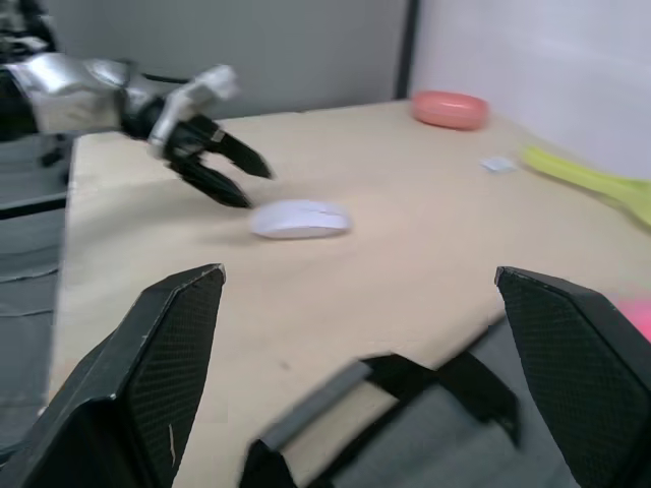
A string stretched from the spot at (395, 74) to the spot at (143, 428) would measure 92.3 centimetres.
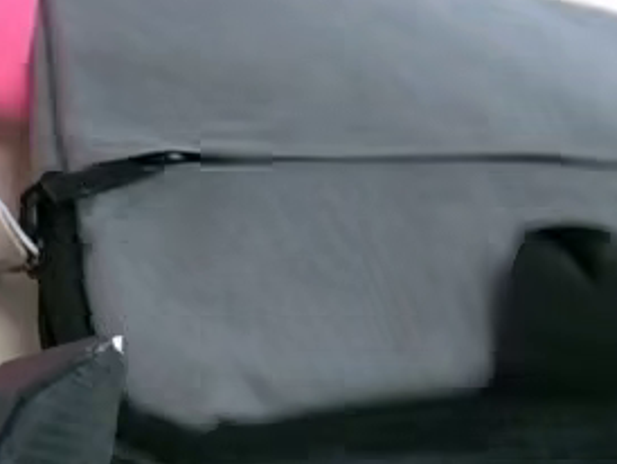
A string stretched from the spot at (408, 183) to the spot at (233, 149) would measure 5.4 centimetres.
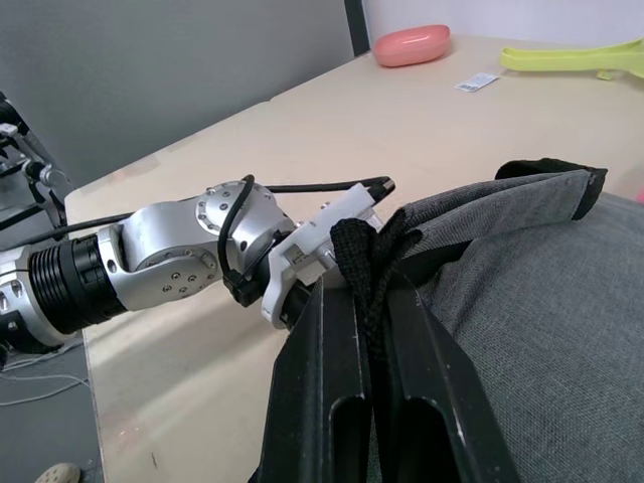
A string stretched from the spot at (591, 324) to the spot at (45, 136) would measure 75.6 centimetres.
